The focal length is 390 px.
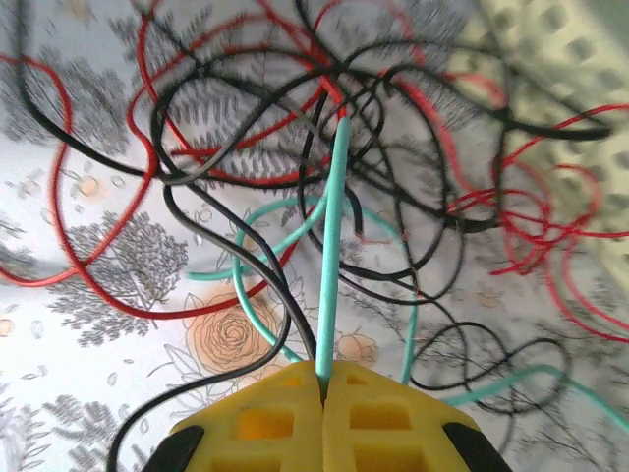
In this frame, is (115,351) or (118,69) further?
(118,69)

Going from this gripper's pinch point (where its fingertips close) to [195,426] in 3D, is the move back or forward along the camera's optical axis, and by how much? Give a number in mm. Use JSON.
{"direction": "back", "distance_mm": 30}

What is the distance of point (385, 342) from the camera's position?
0.592ft

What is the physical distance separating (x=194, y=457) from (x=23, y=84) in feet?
0.699

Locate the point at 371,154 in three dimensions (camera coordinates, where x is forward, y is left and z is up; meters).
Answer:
(0.197, -0.027, 0.041)

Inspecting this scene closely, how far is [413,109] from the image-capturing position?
204 millimetres

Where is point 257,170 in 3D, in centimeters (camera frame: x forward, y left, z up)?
(19.0, 2.9, 3.2)

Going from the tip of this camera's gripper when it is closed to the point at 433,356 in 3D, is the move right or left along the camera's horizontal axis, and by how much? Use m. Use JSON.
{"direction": "right", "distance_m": 0.054}

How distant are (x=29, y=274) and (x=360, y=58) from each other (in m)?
0.194

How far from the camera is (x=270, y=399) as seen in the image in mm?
72

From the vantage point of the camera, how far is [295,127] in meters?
0.196

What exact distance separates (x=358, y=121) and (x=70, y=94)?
14.5 cm

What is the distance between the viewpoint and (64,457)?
16.0cm

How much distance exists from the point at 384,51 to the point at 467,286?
0.133 metres

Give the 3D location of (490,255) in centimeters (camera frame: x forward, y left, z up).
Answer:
(19.3, -8.8, -1.0)

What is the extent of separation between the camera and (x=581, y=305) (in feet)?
0.631

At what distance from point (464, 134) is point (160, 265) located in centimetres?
16.8

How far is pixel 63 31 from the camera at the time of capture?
195 millimetres

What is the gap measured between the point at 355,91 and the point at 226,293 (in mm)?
120

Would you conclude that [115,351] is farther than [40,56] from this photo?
No

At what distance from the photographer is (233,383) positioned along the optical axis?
0.171 metres

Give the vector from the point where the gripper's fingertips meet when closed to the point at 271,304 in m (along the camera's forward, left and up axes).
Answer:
(0.086, 0.022, 0.004)

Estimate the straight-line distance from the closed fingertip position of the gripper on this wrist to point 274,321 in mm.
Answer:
87

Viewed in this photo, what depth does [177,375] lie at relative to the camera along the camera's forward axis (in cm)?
17.0
